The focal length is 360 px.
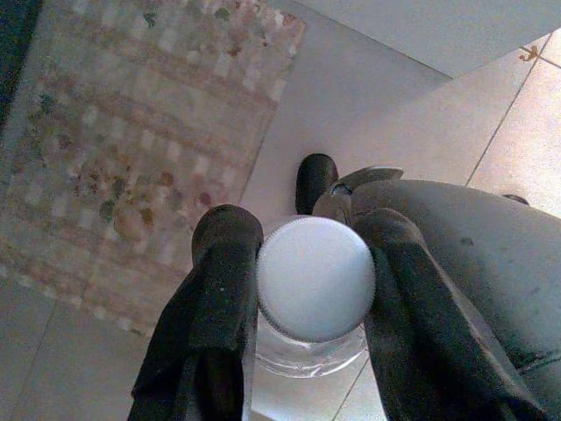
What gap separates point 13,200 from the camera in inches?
25.21

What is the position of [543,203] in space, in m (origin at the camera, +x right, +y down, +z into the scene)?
(0.447, -0.012, 0.608)

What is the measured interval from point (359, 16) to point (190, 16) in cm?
26.9

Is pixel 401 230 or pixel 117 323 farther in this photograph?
pixel 117 323

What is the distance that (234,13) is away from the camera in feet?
1.874

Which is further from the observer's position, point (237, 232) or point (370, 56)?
point (370, 56)

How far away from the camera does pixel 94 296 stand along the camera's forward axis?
2.193ft

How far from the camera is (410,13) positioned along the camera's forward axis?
0.441 m

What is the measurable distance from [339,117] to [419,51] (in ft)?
0.501

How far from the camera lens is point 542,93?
0.582 meters

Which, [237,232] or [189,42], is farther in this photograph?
[189,42]

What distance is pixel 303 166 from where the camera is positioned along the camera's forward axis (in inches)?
23.96

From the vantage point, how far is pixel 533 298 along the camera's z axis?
102 mm

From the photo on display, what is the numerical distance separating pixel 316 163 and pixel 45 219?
0.497 meters

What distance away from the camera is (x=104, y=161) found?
0.622m

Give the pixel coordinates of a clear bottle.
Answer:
(310, 346)

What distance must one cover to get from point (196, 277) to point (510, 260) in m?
0.099

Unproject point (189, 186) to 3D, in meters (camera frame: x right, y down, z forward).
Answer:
(-0.163, -0.042, 0.625)
